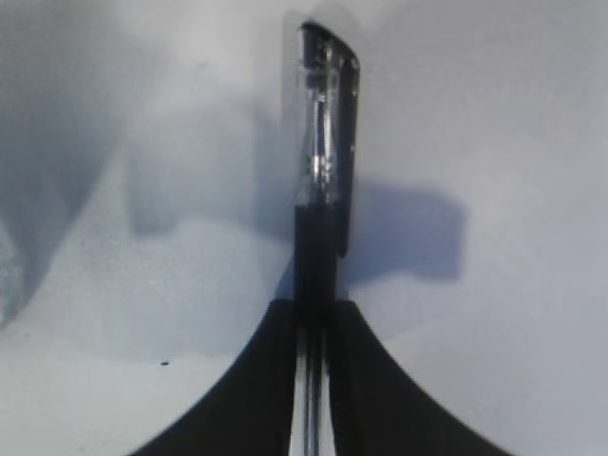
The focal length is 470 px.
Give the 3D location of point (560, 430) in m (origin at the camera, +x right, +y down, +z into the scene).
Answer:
(0.072, 0.061, 0.132)

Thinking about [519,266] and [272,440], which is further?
[519,266]

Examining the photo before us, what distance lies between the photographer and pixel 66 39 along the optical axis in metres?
0.093

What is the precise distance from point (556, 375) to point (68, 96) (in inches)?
5.40

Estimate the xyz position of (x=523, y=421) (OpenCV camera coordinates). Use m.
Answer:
(0.061, 0.058, 0.131)

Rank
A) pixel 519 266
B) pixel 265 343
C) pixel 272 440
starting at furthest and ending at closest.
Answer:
pixel 519 266, pixel 265 343, pixel 272 440

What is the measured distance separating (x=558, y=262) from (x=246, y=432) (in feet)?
0.287

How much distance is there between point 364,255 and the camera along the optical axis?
112 mm

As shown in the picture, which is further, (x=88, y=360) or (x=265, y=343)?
(x=88, y=360)

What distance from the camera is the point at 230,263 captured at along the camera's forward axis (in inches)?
4.38

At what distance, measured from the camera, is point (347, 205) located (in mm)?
105

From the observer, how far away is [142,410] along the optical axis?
0.407ft

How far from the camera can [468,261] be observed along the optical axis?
114 mm

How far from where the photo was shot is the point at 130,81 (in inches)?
3.81

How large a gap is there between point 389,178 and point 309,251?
25 mm

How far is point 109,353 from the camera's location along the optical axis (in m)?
0.118

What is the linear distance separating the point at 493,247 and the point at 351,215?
0.118 feet
